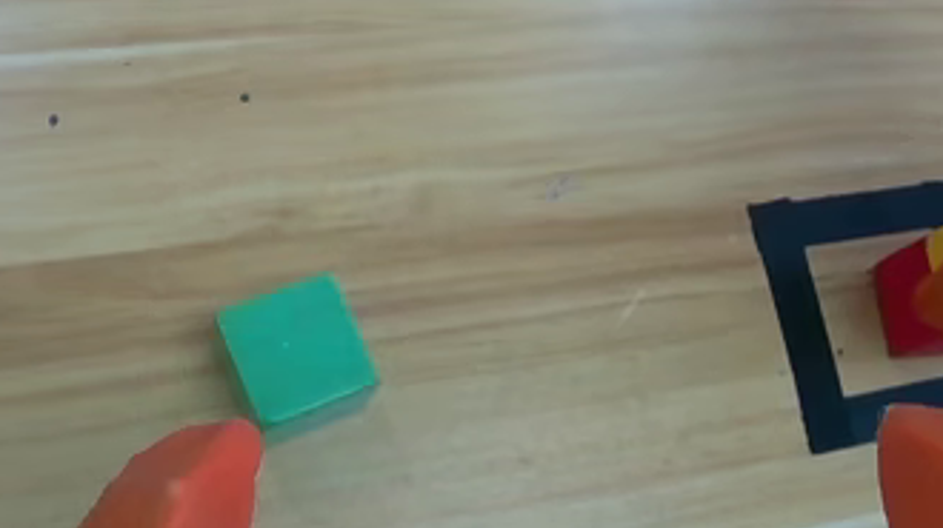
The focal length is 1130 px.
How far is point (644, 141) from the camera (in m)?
0.446
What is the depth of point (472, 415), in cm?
40.5
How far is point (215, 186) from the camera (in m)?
0.401
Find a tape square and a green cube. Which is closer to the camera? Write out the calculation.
Tape square: pixel (818, 341), depth ≈ 44.5 cm
Green cube: pixel (292, 352), depth ≈ 35.4 cm
Compare the depths: 35.4 < 44.5
Closer: green cube
